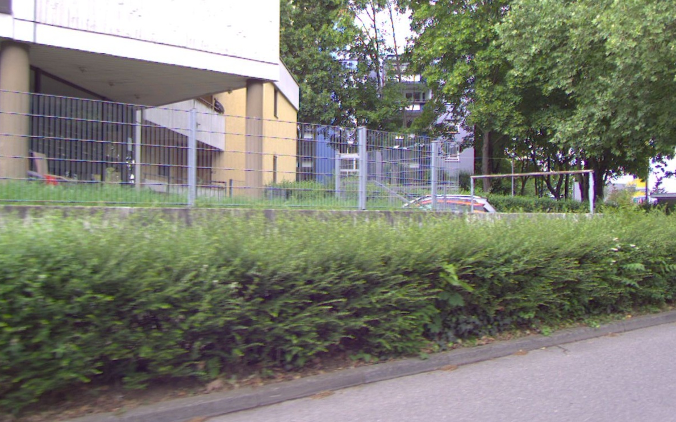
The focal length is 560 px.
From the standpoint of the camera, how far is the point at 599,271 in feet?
23.3

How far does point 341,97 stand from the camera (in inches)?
1418

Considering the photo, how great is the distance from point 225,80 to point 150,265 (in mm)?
7393

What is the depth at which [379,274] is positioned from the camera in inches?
194

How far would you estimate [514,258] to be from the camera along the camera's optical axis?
5852mm

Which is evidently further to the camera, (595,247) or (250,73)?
(250,73)

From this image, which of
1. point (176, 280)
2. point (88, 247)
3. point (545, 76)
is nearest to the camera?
point (88, 247)

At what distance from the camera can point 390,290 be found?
194 inches

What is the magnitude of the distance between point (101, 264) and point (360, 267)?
6.93 ft

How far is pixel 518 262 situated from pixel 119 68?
7294mm

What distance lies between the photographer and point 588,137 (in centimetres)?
2661

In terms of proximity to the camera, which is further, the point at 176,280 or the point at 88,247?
the point at 176,280

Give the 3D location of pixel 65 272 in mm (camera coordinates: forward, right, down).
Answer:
(3296, -1688, 369)

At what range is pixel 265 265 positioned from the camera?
13.6 feet

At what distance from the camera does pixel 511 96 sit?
106 feet

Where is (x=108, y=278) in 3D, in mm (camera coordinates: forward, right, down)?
(3416, -1463, 415)

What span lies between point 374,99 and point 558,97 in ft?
36.2

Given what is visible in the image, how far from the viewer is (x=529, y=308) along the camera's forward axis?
255 inches

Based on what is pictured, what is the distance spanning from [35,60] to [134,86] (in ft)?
7.65

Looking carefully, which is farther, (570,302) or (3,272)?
(570,302)

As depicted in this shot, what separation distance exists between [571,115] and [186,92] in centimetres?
2130

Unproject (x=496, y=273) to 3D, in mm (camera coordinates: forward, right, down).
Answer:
(5752, 1526, 583)

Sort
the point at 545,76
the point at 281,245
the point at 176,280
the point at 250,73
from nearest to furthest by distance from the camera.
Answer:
the point at 176,280 < the point at 281,245 < the point at 250,73 < the point at 545,76
